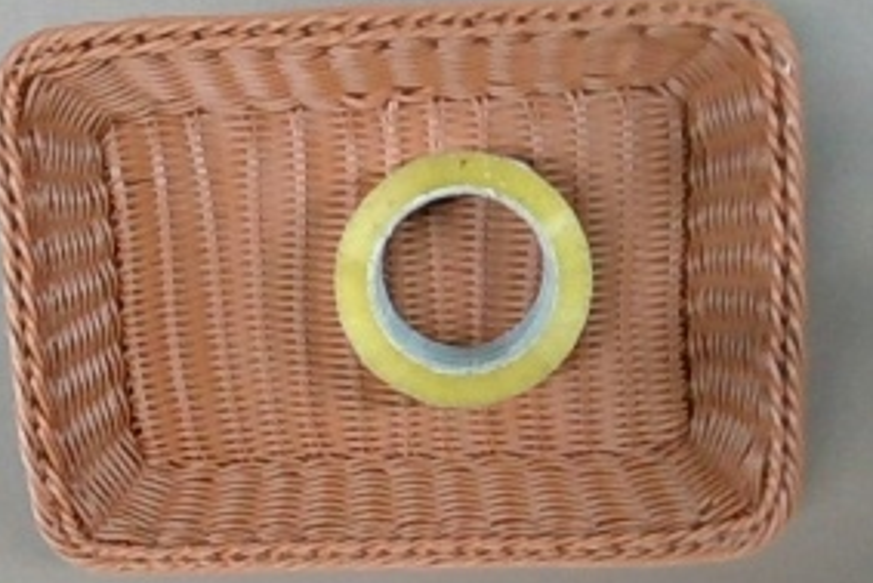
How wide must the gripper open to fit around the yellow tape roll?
11.3 centimetres
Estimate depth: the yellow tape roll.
53.6 centimetres
